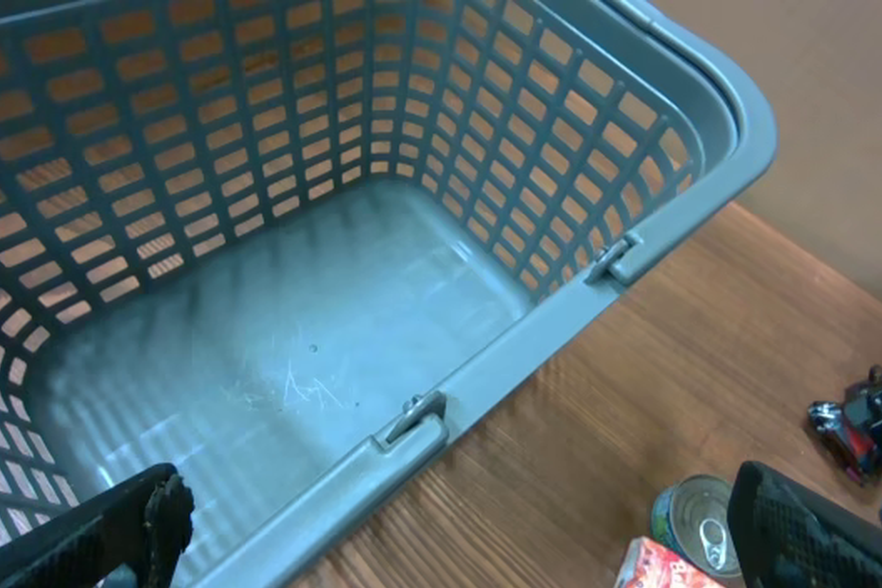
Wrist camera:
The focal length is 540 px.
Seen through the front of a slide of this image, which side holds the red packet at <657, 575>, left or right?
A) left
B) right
B)

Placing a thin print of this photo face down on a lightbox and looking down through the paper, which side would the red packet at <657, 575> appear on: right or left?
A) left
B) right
A)

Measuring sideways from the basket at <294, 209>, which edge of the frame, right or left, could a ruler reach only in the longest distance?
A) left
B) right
B)

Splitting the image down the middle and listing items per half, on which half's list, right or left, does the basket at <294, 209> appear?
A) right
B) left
B)

